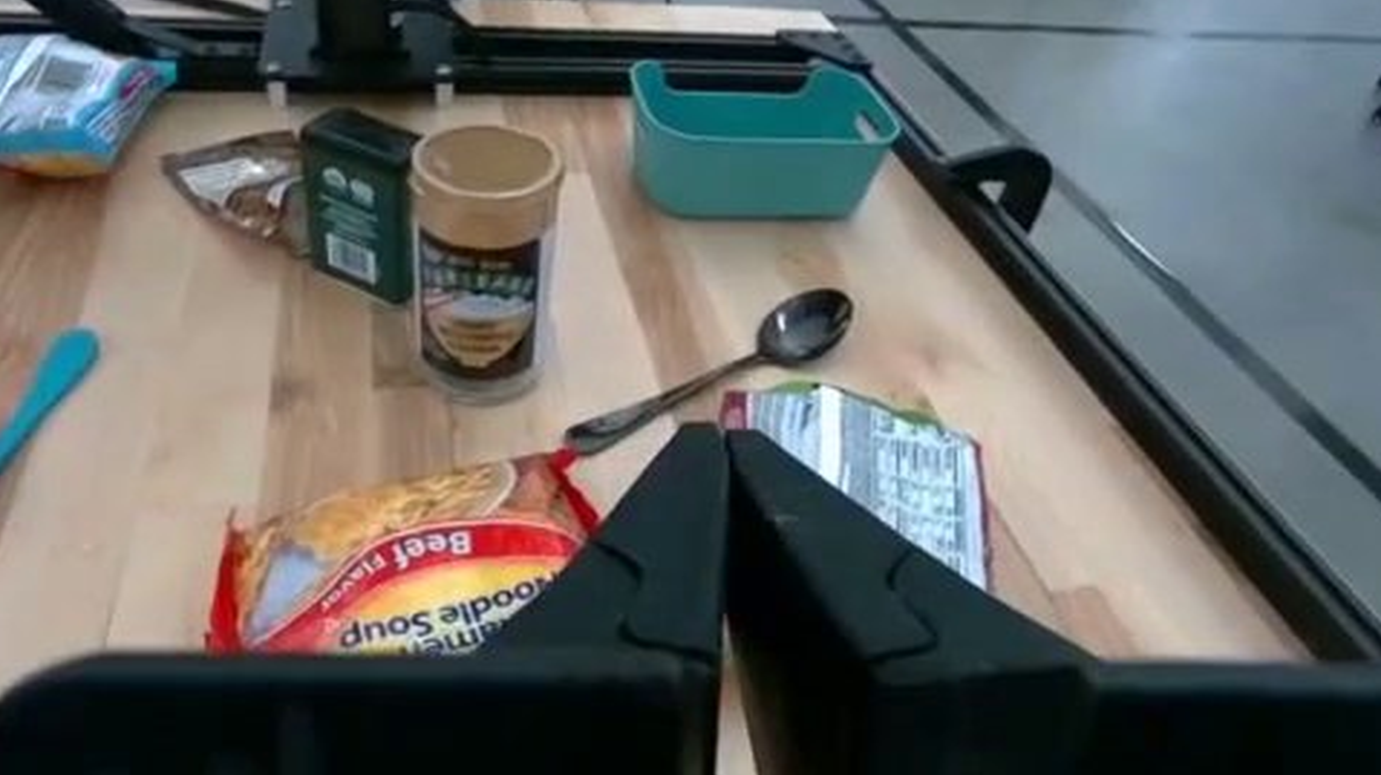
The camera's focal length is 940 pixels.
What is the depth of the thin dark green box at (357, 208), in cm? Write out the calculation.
Actual size ≈ 8.5 cm
Edge pixels: (356, 286), (359, 113)
Apparent size = √((359 - 356)² + (286 - 113)²) = 173 px
Depth = focal length × actual size / apparent size = 940 × 8.5 / 173 = 46.2 cm
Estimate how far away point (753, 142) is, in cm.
52.9
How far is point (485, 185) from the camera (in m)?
0.392
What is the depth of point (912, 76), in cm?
309.2
